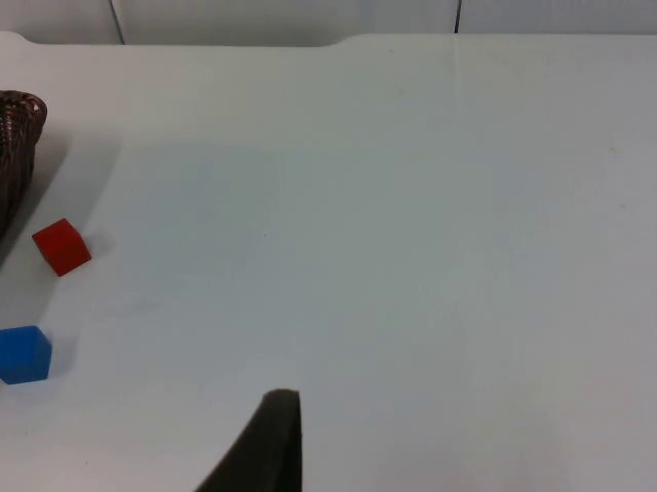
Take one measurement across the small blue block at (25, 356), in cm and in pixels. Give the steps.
Real size ≈ 3.8 cm
Edges: (25, 327), (25, 381)
Size in pixels = 381 − 327 = 54 px
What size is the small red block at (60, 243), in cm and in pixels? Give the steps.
Real size ≈ 3.8 cm
Edges: (50, 226), (74, 267)
Size in pixels = √((74 − 50)² + (267 − 226)²) = 48 px
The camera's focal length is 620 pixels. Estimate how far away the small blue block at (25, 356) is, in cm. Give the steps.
Depth = focal length × real size / size in pixels = 620 × 3.8 / 54 = 43.6 cm
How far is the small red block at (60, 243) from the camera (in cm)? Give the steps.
Depth = focal length × real size / size in pixels = 620 × 3.8 / 48 = 49.1 cm
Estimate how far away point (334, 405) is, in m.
0.42
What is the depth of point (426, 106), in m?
0.64
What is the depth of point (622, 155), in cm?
58.2
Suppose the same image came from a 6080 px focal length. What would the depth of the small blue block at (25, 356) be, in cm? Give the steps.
Depth = focal length × real size / size in pixels = 6080 × 3.8 / 54 = 427.9 cm
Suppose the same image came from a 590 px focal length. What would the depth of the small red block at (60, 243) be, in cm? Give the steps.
Depth = focal length × real size / size in pixels = 590 × 3.8 / 48 = 46.7 cm
